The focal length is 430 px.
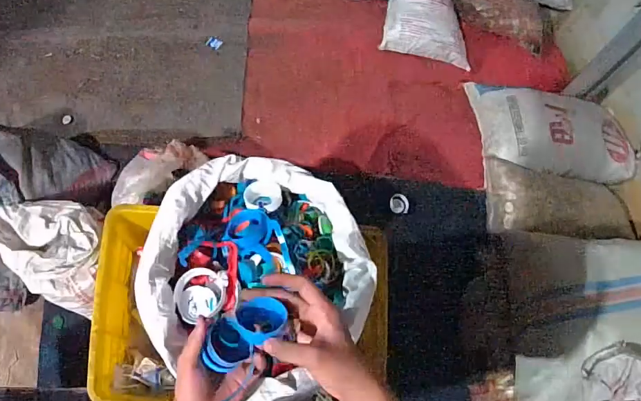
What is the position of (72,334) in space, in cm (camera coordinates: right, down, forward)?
(-84.4, 44.3, 121.7)

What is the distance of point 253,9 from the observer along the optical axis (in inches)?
75.59

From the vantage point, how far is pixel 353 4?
79.24 inches

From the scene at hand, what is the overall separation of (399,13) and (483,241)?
106.1 centimetres

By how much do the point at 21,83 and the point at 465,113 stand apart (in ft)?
6.597

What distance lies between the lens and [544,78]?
78.89 inches

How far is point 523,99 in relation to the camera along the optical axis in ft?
5.306

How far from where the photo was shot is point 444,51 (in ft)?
6.007

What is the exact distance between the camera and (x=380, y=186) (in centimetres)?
164.9

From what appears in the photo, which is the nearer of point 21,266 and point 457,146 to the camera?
point 21,266

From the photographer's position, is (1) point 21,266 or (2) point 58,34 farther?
(2) point 58,34

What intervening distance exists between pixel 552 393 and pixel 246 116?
1473 millimetres

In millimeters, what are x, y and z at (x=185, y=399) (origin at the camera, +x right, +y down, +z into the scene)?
(-153, 227, 431)

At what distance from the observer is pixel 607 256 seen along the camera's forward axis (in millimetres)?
1031

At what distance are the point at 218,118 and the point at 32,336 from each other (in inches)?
43.56

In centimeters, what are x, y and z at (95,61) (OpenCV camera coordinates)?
(-100.6, -67.4, 168.8)

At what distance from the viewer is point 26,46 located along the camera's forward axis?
1.624 meters

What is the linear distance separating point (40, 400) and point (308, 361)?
79.5 cm

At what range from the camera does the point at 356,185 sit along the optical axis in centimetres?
164.1

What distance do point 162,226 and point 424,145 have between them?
1.334 meters
